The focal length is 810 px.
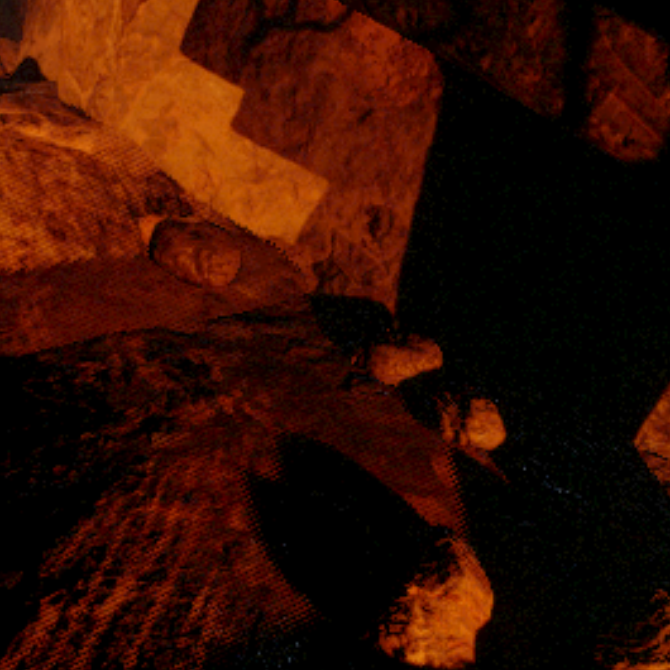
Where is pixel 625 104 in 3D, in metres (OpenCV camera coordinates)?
(0.59, -0.46, 1.66)

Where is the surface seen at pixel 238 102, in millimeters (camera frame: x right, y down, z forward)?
(-263, -641, 2374)

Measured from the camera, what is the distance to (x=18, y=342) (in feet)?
6.41

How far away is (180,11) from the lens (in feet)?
7.90

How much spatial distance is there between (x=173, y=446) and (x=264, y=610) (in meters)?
0.47

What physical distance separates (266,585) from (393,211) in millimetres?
1240

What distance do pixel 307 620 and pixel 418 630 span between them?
218 mm

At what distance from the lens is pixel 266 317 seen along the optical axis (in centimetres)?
231

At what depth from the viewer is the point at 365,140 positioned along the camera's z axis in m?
2.36

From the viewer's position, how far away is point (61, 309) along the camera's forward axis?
6.75 ft

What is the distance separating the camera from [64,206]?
221 cm

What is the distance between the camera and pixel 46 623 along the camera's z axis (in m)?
1.35

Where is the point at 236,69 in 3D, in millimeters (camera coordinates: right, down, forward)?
(-267, -725, 2357)

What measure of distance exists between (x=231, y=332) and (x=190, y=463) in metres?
0.53

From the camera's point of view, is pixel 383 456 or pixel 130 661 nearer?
pixel 130 661

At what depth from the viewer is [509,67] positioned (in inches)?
72.5

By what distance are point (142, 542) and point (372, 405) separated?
75cm

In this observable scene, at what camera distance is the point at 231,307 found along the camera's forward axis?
2.30 meters

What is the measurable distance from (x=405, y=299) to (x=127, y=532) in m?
1.18
